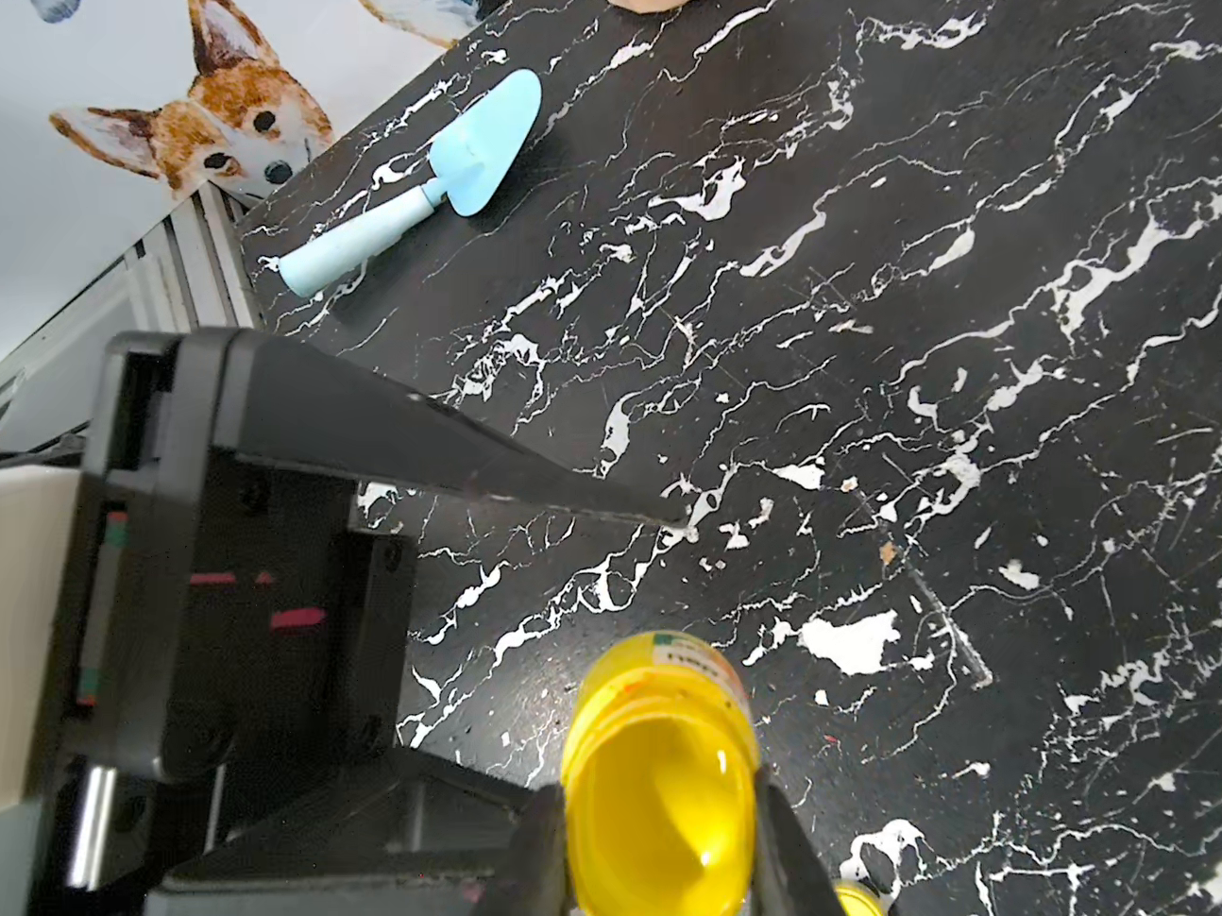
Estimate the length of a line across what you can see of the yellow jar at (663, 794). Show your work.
Actual size ~ 2.6 cm
Edge pixels: (565, 789), (754, 800)
Size in pixels = sqrt((754 - 565)**2 + (800 - 789)**2) = 189 px
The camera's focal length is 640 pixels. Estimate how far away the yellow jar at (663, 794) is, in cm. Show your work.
Distance from the camera = focal length * actual size / size in pixels = 640 * 2.6 / 189 = 8.8 cm
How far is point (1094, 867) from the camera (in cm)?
23.2
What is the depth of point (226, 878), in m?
0.103
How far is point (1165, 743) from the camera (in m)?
0.235
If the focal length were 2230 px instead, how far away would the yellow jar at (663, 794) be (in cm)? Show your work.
Distance from the camera = focal length * actual size / size in pixels = 2230 * 2.6 / 189 = 30.7 cm
